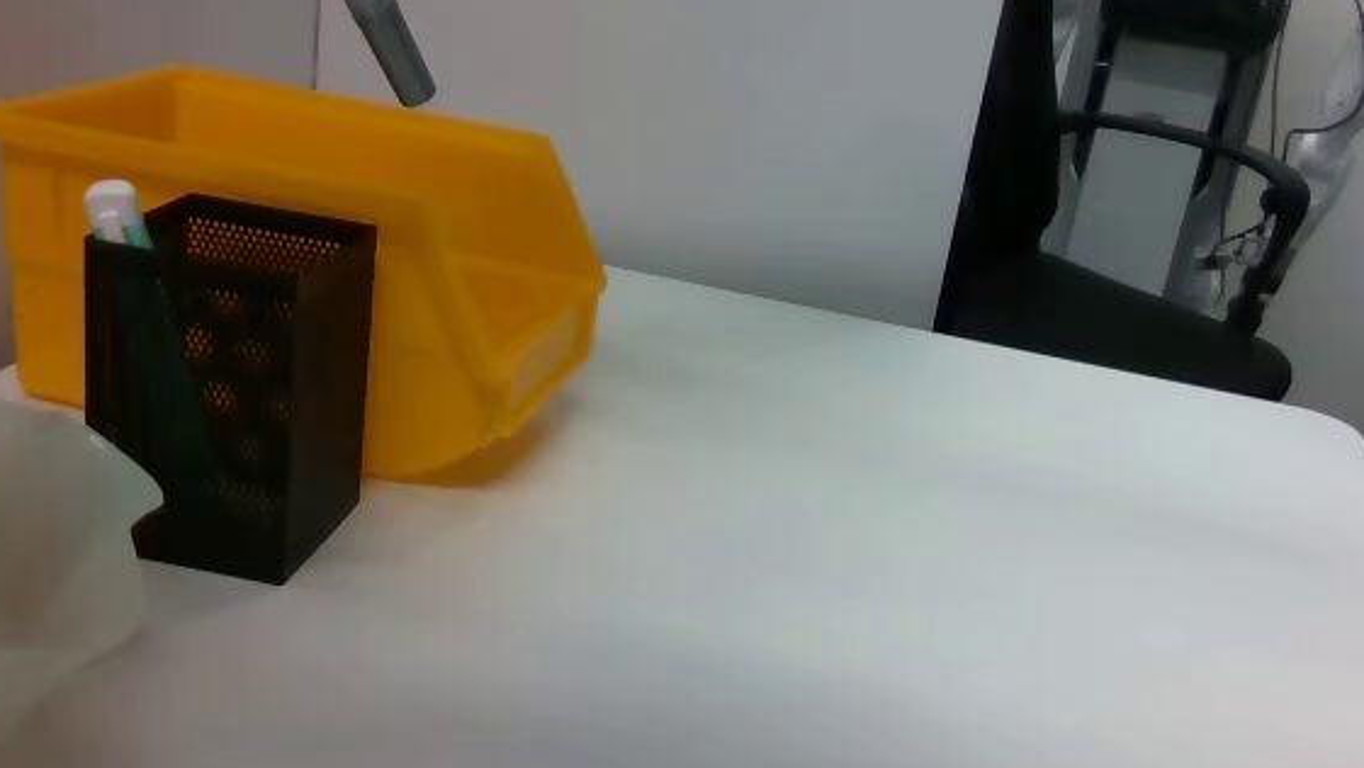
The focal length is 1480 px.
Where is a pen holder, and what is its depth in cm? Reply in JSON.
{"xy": [224, 326], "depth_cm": 46.5}
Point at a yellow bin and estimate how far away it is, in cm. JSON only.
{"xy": [489, 278], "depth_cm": 65.6}
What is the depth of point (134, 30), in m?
0.727
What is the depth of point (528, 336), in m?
0.577
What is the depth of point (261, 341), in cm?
46.5
